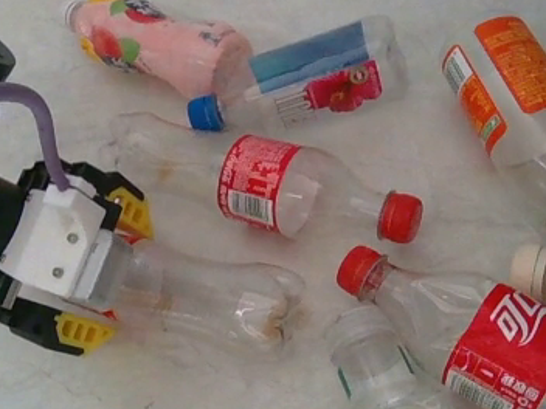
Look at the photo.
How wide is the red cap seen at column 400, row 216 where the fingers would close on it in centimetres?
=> about 2.3 centimeters
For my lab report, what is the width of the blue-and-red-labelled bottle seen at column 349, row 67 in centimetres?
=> about 6.0 centimeters
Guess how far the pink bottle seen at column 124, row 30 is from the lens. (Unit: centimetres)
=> about 51.7 centimeters
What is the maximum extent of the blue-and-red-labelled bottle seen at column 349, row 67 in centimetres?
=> about 15.9 centimeters
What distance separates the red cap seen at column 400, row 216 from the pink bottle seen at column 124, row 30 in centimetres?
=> about 29.2 centimeters
